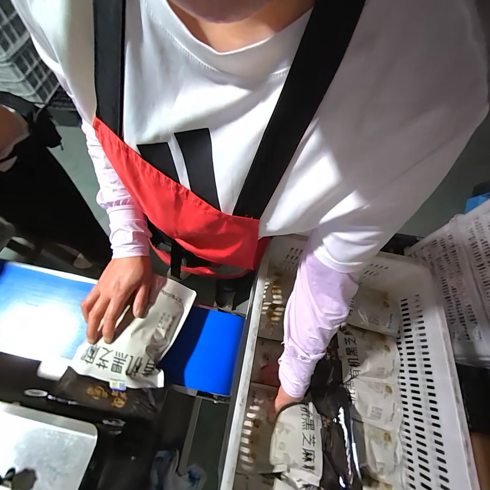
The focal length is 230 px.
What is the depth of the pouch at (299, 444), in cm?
47.0
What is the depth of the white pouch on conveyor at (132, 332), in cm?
38.8
